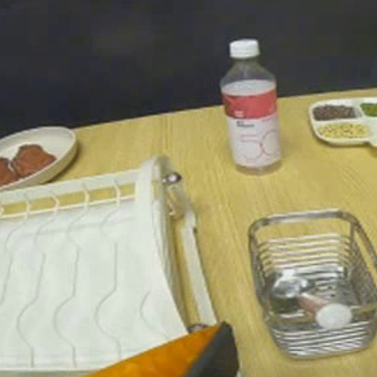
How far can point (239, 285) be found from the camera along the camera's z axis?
0.346 m

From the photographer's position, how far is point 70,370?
26.2cm

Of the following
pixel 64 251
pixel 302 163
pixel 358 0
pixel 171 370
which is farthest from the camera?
pixel 358 0

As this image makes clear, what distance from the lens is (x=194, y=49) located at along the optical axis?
752 millimetres

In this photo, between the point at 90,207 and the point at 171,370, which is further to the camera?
the point at 90,207

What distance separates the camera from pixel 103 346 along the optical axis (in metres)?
0.302

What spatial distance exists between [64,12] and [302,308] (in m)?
0.706

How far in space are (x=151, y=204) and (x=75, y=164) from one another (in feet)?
1.236

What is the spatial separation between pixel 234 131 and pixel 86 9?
1.491 feet

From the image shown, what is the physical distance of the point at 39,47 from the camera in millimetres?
746

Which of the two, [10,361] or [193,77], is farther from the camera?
[193,77]

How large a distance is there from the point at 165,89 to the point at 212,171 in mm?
340

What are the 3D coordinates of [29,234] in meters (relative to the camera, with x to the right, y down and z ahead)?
(-0.176, 0.054, 0.439)

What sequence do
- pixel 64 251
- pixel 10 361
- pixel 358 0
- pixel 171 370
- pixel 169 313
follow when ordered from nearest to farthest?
pixel 171 370
pixel 169 313
pixel 10 361
pixel 64 251
pixel 358 0

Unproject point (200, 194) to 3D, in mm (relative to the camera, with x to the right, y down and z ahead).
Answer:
(14, 7, 483)

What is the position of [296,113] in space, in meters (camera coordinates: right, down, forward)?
(0.166, -0.135, 0.642)

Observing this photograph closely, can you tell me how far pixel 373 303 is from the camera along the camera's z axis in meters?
0.215

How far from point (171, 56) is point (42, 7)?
27.9 centimetres

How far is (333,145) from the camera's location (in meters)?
0.527

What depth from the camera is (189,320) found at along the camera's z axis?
0.312 meters

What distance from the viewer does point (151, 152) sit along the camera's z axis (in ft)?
1.971

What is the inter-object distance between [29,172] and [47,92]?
0.290 meters

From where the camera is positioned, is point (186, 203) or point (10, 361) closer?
point (10, 361)
